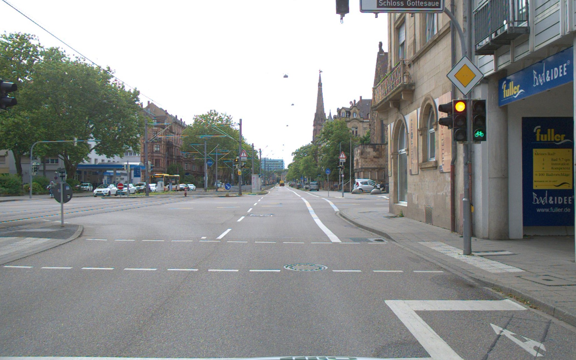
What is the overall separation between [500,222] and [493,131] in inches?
85.8

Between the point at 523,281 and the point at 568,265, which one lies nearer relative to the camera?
the point at 523,281

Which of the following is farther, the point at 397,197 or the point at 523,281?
the point at 397,197

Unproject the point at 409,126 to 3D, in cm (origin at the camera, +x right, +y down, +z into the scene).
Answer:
(441, -182, 1838)

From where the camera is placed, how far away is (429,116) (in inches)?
659

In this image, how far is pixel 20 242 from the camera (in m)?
11.1

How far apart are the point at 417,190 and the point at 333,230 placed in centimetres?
382

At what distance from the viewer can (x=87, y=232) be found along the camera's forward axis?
45.7 ft

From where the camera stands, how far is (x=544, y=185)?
1238cm

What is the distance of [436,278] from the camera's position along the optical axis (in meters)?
7.62

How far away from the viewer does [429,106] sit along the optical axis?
16.4 metres

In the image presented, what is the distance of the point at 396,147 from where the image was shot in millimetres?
21112

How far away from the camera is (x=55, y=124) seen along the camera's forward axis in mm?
66385

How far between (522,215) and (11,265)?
1132 centimetres

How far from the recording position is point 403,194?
2111cm

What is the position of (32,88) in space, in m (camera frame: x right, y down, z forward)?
(-36.06, -11.77, 67.15)

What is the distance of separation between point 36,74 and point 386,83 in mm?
67642

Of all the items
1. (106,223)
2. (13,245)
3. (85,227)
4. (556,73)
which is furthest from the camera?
(106,223)

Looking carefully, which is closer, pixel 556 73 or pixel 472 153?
pixel 556 73

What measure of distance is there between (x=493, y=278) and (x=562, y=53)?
4819 mm

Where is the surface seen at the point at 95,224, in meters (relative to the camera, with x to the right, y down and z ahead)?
(-6.72, 1.54, 16.55)

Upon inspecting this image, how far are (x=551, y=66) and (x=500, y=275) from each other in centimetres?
461

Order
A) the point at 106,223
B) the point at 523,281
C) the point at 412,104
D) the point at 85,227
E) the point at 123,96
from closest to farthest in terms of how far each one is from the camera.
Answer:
the point at 523,281 < the point at 85,227 < the point at 106,223 < the point at 412,104 < the point at 123,96
